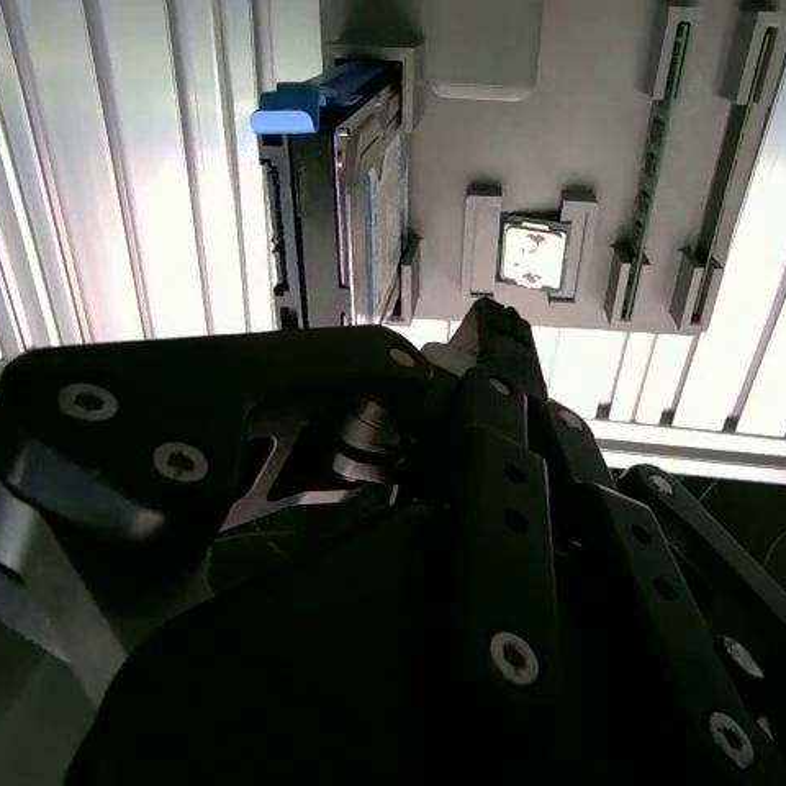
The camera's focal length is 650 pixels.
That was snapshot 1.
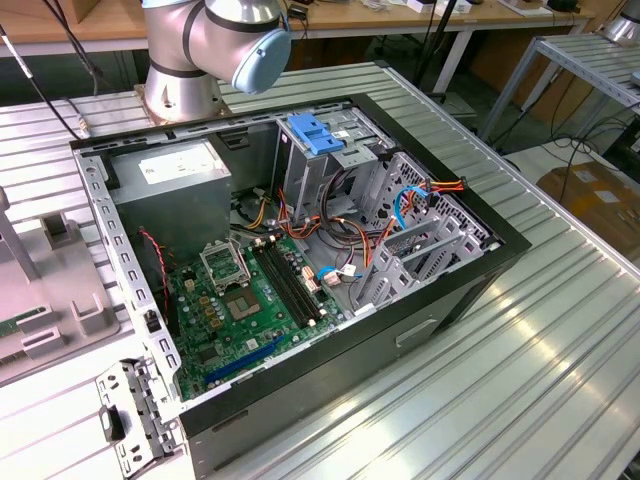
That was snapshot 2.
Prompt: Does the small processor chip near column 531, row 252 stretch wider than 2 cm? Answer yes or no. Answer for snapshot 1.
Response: yes

